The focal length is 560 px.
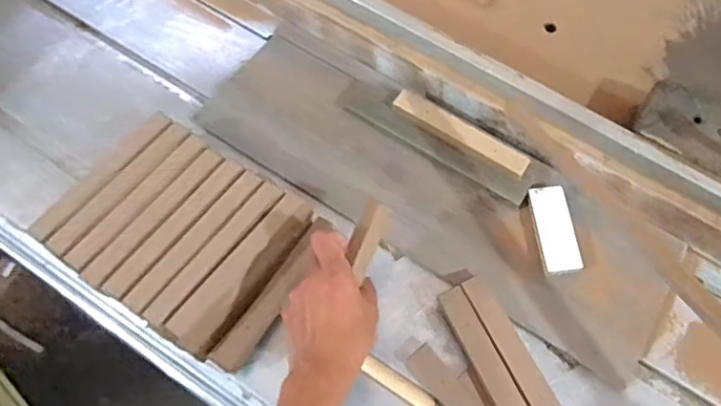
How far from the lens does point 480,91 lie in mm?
622

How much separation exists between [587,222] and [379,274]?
0.777ft

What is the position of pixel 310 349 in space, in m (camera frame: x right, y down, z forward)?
(-0.038, 0.119, 0.467)

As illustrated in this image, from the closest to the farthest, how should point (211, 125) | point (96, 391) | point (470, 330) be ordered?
1. point (470, 330)
2. point (211, 125)
3. point (96, 391)

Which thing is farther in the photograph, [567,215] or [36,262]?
[36,262]

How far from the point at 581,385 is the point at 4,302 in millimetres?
1389

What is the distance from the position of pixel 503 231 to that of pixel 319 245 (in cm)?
22.4

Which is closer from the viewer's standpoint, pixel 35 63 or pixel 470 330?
pixel 470 330

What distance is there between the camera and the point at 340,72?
2.339 feet

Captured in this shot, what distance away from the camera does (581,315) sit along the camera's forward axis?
570mm

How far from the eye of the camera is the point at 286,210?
1.934ft

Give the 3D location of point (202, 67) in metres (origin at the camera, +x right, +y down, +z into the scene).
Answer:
(-0.196, -0.173, 0.742)

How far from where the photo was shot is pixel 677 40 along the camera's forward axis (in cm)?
71.7

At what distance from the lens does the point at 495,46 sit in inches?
29.78

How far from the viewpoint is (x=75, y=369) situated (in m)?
1.411

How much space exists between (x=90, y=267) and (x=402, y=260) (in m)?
0.306

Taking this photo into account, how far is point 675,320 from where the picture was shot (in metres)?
0.561

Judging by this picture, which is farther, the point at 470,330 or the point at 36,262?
the point at 36,262

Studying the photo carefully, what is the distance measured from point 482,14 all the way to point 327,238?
441mm

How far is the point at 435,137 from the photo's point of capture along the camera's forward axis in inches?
25.38

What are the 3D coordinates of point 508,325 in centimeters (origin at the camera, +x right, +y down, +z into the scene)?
(15.3, 12.5, 55.7)

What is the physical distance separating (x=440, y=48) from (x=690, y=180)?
308 millimetres

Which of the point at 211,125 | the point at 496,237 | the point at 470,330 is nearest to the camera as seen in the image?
the point at 470,330
